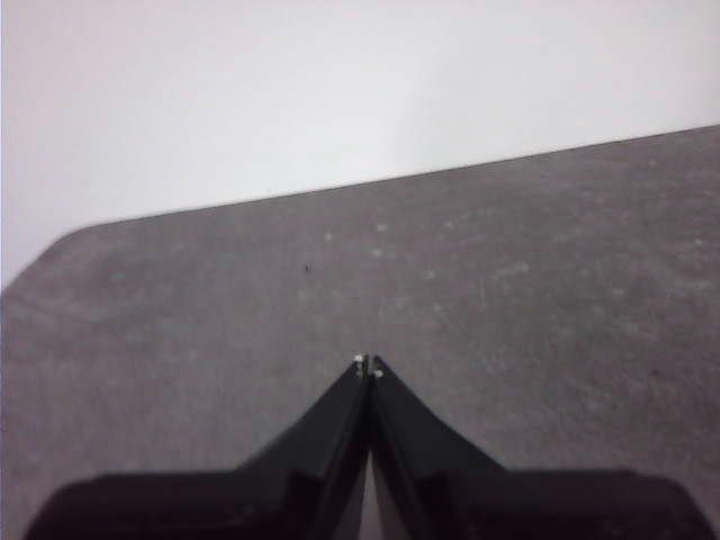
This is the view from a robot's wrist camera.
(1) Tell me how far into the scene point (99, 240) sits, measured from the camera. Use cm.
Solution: Roughly 70.2 cm.
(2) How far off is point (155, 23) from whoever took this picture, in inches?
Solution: The depth is 26.0 in.
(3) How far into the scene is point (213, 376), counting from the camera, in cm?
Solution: Around 38.8 cm.
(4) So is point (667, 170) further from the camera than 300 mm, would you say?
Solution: Yes.
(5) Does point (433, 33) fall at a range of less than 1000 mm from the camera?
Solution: Yes.
